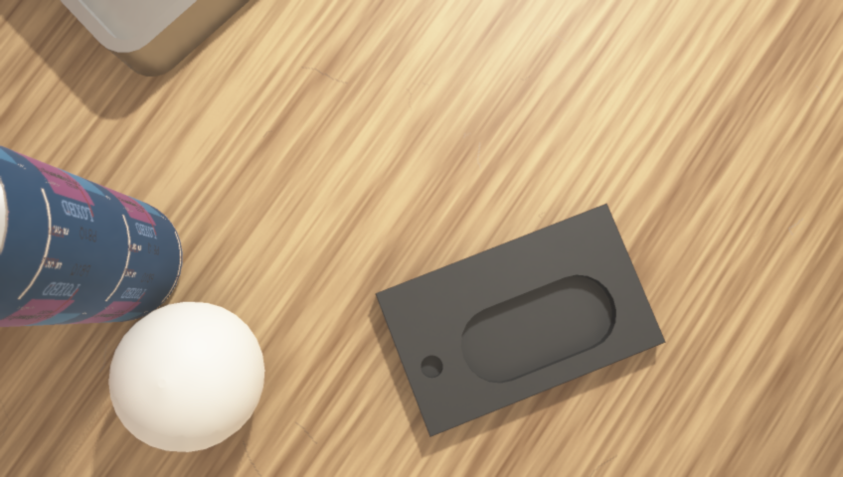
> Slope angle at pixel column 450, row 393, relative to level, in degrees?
0°
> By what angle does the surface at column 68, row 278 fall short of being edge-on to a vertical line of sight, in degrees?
0°
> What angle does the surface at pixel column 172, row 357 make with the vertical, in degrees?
68°
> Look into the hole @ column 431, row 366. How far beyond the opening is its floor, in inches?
0.2 inches
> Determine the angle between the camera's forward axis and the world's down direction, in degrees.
6°
